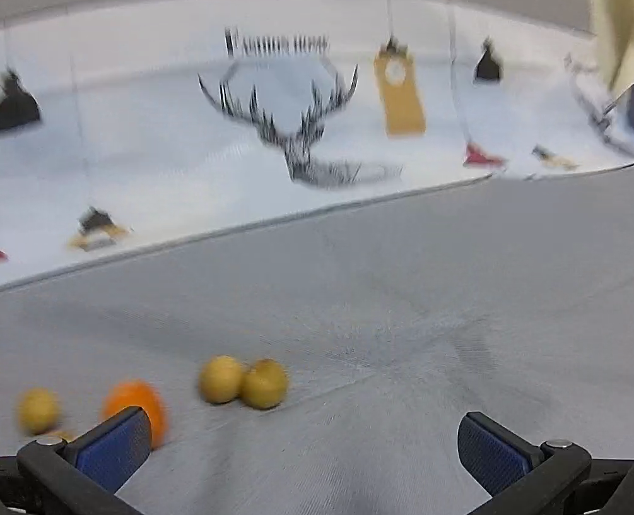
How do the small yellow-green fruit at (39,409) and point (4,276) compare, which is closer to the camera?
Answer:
the small yellow-green fruit at (39,409)
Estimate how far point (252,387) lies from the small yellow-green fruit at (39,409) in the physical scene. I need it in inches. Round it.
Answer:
5 in
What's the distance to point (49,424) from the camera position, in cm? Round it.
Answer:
22 cm
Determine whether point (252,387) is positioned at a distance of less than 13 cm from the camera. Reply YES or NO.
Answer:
NO
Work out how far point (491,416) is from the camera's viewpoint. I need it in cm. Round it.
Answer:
23 cm
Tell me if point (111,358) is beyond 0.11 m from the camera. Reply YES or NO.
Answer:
YES
